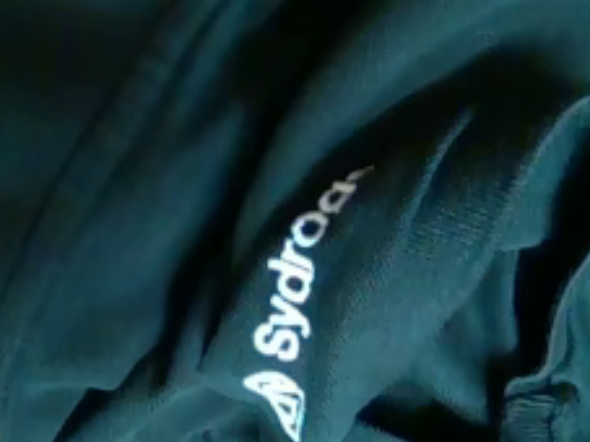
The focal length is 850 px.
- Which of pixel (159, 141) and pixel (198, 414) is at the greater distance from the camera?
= pixel (198, 414)
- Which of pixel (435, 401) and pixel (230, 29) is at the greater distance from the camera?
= pixel (435, 401)
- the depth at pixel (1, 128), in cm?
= 15.6
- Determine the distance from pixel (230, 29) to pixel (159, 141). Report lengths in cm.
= 2.6
